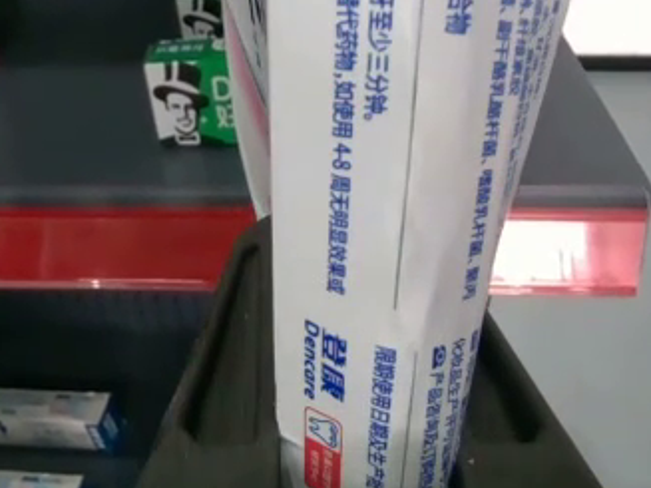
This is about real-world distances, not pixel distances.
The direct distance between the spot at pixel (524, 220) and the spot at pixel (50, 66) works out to 34 cm.
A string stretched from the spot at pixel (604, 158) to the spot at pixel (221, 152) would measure 20 cm.
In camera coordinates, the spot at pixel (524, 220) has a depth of 31 cm.
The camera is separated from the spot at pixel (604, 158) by 33 cm.
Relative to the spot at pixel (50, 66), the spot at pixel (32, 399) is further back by 23 cm.
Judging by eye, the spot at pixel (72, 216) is 32 cm from the camera.
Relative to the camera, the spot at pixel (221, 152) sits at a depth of 35 cm.
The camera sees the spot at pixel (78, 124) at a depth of 38 cm.
